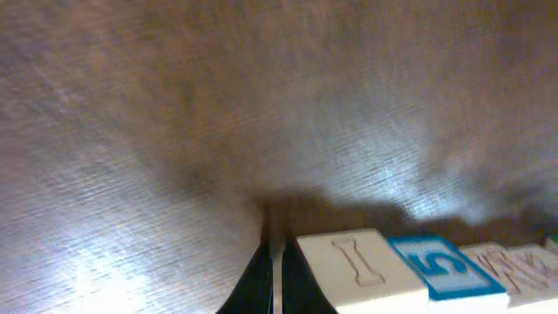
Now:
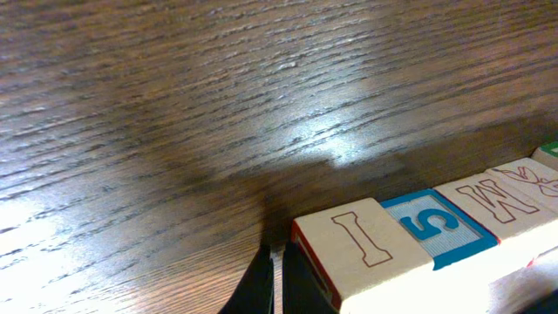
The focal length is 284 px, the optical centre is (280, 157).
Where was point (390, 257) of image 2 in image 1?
moved
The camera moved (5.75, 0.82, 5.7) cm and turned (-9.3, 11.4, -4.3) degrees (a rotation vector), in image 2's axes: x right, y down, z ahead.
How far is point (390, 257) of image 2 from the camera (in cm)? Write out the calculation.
Match in image 1: it moved, so can't triangulate
Depth by eye: about 7.8 cm
